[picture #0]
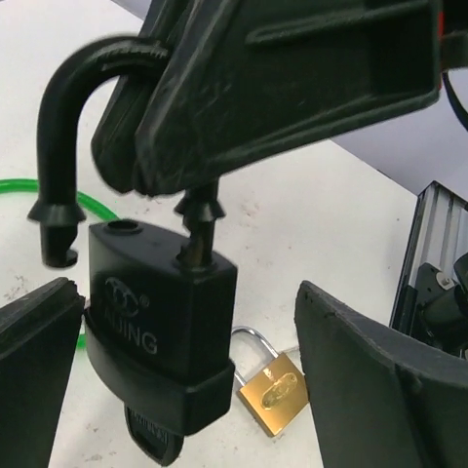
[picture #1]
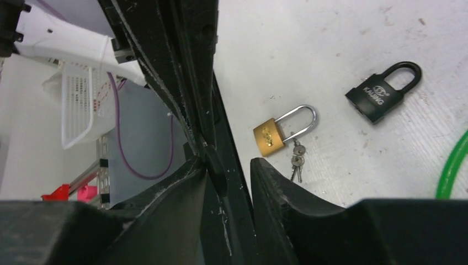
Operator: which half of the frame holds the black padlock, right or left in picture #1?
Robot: right
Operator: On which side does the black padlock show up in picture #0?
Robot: left
